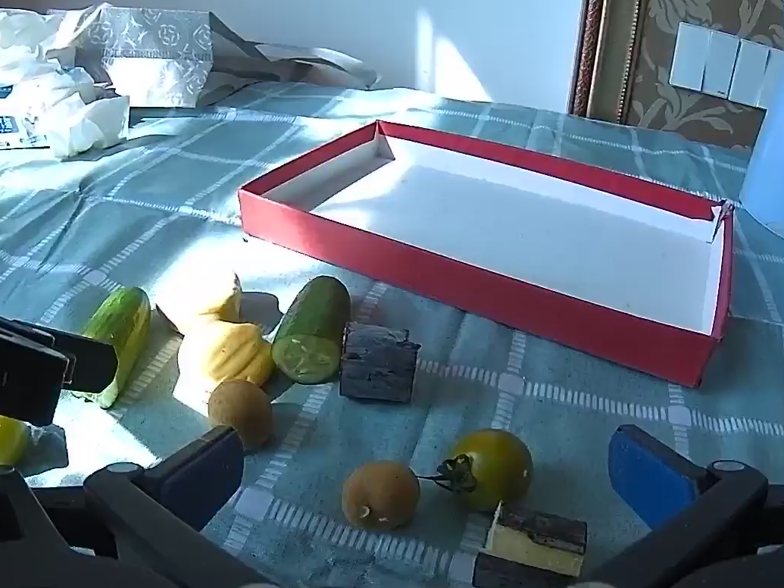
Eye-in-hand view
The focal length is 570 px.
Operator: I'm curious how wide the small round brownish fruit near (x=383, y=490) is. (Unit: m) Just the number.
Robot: 0.029
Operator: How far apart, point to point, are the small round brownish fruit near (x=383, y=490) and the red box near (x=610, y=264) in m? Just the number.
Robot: 0.248
